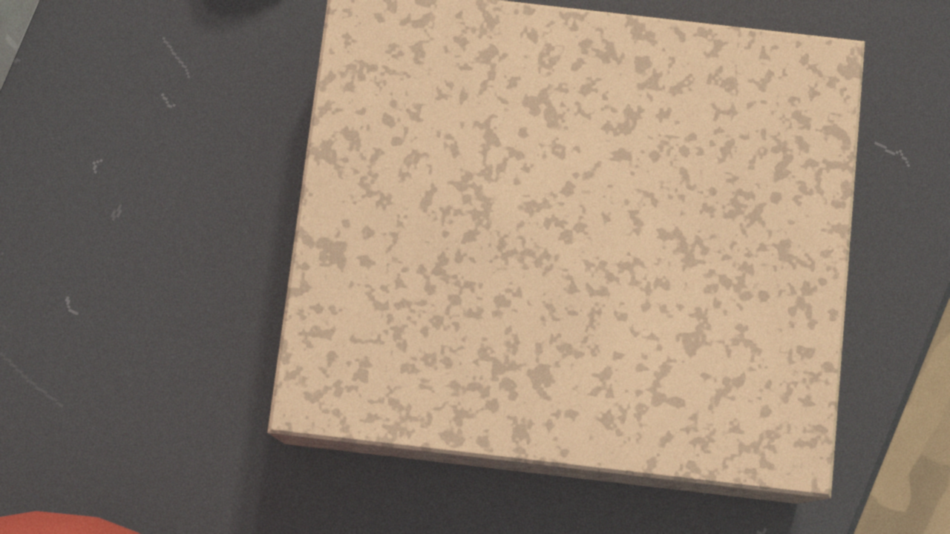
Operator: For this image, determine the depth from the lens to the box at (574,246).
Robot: ~0.355 m.
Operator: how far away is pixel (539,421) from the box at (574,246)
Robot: ~0.040 m.
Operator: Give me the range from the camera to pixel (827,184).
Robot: ~0.357 m.
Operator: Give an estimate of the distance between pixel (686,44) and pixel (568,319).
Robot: ~0.069 m.
